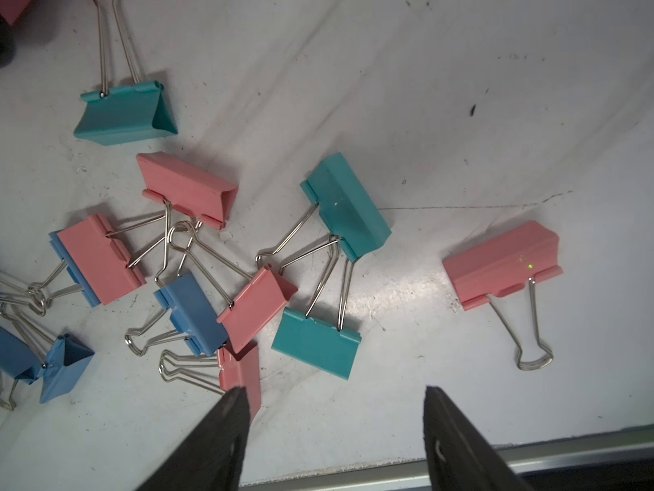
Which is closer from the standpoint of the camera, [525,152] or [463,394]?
[525,152]

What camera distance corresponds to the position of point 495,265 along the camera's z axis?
134 millimetres

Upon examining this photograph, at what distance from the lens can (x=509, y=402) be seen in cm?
16.3

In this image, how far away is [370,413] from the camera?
18.4 centimetres

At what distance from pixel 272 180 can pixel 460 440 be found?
0.135 meters

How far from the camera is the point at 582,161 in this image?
12.6 cm

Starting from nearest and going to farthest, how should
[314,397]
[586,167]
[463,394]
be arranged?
[586,167], [463,394], [314,397]

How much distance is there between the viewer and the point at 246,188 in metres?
0.160

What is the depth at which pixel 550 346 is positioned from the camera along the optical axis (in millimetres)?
150

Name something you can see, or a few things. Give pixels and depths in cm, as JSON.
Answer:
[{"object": "teal clip", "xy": [314, 342], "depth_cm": 16.5}, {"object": "pink clip", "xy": [500, 263], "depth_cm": 13.4}]

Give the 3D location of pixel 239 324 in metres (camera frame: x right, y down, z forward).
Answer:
(-0.053, 0.045, 0.171)

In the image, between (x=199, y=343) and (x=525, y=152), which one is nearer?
(x=525, y=152)

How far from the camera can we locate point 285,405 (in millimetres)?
195

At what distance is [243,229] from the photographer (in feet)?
0.550

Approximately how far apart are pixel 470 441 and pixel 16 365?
317 millimetres

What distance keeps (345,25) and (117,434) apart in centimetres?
32.4

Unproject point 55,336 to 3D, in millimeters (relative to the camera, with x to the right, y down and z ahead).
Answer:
(-211, 66, 221)

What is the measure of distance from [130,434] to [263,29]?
29.5 cm
